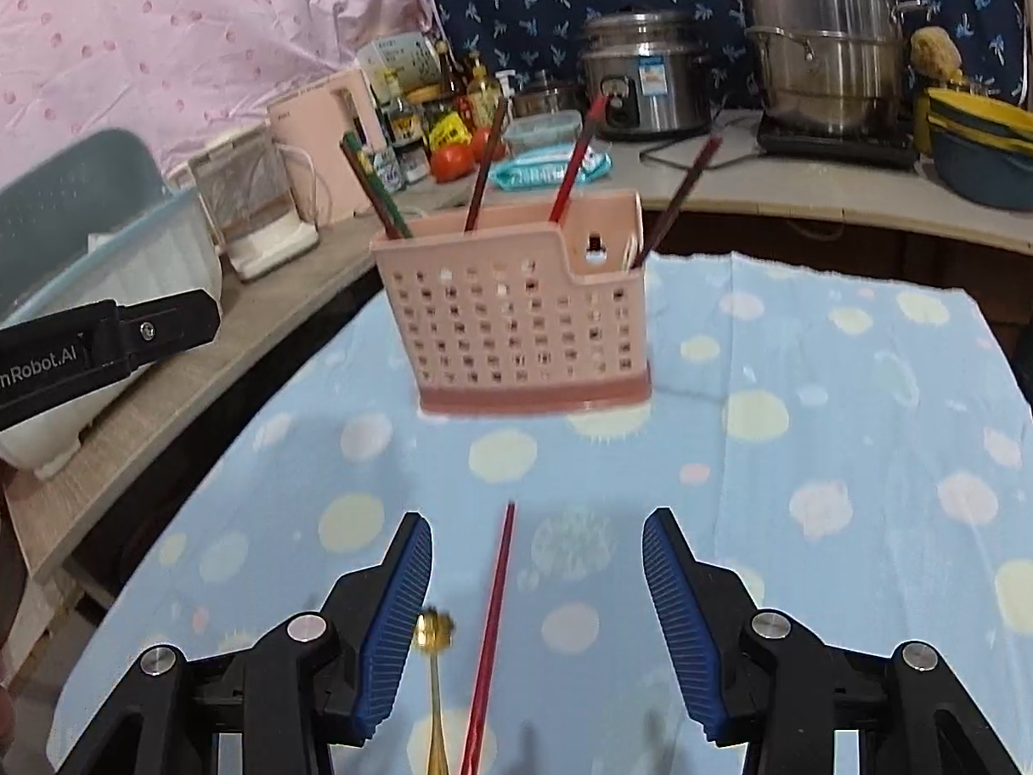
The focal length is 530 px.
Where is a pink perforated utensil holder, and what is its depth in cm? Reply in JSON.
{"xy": [522, 313], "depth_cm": 35.5}
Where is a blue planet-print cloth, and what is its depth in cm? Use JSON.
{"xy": [838, 439], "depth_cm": 32.2}
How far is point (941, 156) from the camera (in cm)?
56.3
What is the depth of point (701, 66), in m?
0.83
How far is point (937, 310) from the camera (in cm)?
40.7
